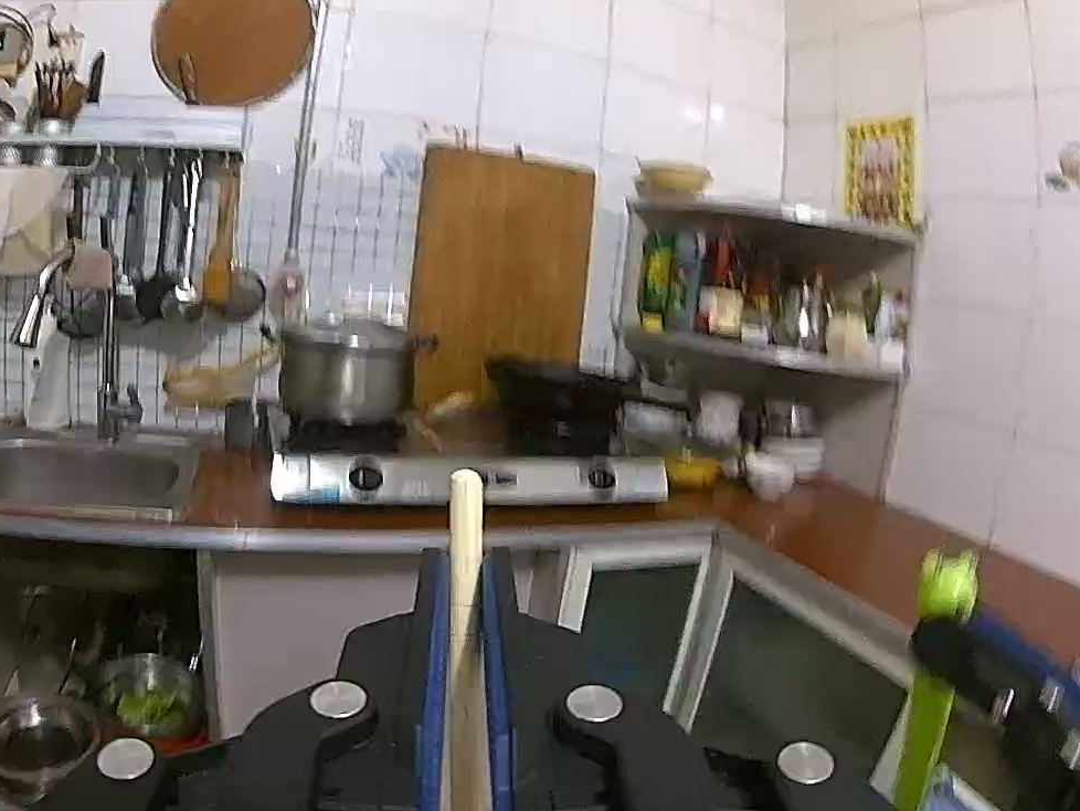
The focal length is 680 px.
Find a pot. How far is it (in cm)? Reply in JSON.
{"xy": [343, 369], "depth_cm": 114.1}
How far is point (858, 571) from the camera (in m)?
0.98
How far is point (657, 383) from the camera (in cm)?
160.7
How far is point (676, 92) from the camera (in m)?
1.65
